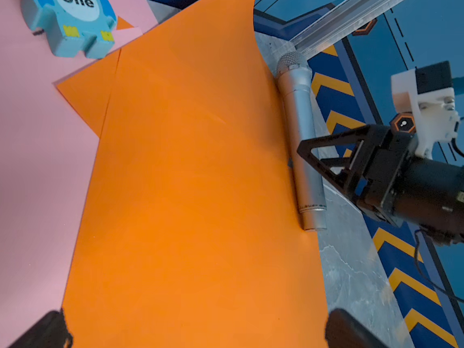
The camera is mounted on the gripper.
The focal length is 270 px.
lateral and vertical fingertip move to the small blue toy seen at (x=65, y=5) (centimetres; count right and up as positive):
(-8.0, +9.6)
forward end effector travel left to the small blue toy seen at (x=65, y=5) (centimetres):
12.7
